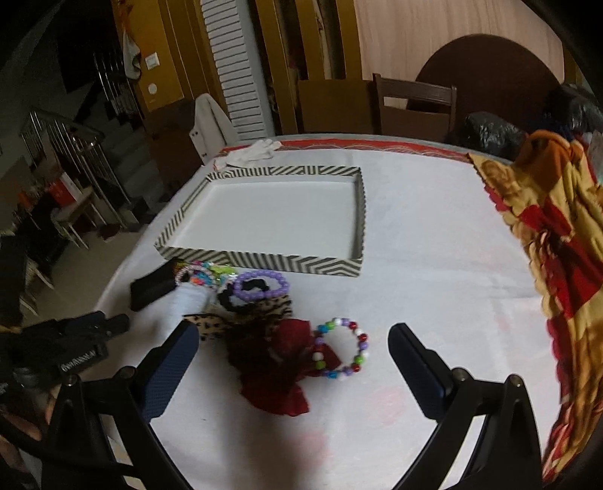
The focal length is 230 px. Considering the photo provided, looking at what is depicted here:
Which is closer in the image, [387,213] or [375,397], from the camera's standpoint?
[375,397]

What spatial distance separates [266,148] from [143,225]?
185.9 centimetres

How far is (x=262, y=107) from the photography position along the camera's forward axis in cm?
101.9

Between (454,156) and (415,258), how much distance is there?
437 mm

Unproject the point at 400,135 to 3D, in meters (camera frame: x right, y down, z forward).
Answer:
(0.475, -0.534, 0.822)

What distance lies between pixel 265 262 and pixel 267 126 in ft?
3.561

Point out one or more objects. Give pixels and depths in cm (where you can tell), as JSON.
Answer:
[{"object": "striped tray", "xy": [264, 261], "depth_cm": 30.1}, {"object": "purple bead bracelet", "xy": [260, 284]}, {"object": "red bow", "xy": [279, 361], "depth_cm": 21.9}, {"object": "black pouch", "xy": [151, 288], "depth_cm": 29.8}, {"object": "leopard bow", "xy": [241, 313], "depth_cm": 26.1}, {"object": "multicolour bead bracelet", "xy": [341, 348]}]

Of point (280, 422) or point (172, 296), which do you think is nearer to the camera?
point (280, 422)

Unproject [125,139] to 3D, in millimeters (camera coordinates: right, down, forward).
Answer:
(-2118, -1507, 2090)

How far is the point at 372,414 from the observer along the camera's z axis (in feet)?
0.596

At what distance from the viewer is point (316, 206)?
1.282 ft

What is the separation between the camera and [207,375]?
0.231m

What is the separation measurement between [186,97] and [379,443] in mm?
1386

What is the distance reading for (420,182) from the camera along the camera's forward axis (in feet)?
1.345

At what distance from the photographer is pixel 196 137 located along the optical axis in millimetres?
958

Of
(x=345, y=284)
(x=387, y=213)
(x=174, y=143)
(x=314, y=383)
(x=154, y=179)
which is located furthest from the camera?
(x=154, y=179)

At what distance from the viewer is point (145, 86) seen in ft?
2.671

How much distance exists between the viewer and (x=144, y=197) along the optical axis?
2.025 metres
